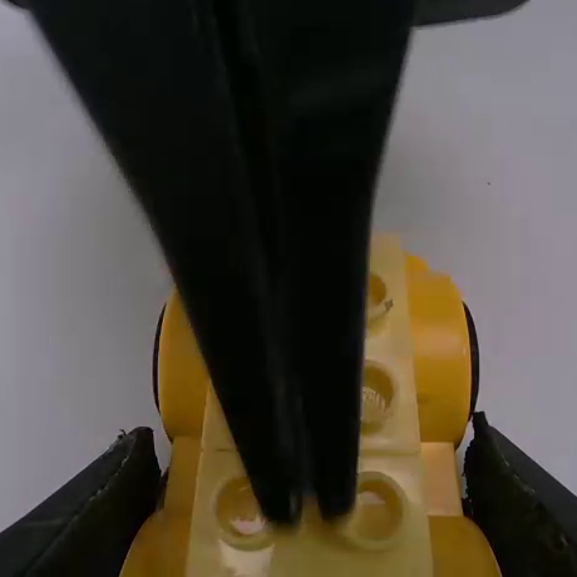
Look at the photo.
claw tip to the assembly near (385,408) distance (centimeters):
3
